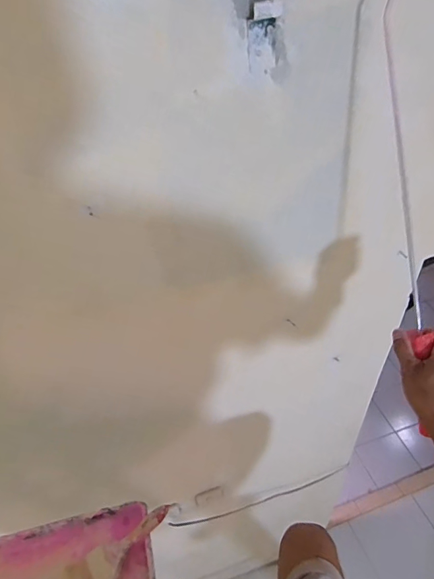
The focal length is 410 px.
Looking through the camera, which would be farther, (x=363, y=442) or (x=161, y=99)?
(x=363, y=442)

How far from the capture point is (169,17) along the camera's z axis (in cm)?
44.7

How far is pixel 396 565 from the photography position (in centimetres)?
214.1

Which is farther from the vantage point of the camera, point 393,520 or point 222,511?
point 393,520

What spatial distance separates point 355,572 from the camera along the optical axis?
2.22 m

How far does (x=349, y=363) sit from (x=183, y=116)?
723 millimetres

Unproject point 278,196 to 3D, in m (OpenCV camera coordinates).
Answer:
(0.091, -0.138, 0.634)

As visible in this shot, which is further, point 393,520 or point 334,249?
point 393,520

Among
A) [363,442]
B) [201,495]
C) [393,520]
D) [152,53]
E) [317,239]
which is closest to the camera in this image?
[152,53]

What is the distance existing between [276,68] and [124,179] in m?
0.22

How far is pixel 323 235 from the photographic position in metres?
0.70

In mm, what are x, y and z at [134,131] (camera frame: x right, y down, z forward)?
(-96, -182, 498)

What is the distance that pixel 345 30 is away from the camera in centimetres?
51.3

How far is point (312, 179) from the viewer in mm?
633

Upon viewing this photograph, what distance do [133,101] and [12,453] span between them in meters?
0.76

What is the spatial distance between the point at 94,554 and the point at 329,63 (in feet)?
2.39

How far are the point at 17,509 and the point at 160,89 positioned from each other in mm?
934

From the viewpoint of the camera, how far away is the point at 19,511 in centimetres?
91.2

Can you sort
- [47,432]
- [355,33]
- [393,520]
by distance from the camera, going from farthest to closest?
[393,520] → [47,432] → [355,33]

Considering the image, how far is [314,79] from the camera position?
537 mm

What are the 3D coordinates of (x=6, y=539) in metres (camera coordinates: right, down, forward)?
(-0.313, 0.372, 0.584)

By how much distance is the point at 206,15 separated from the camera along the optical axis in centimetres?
45.5

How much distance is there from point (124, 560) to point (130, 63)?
2.066 feet
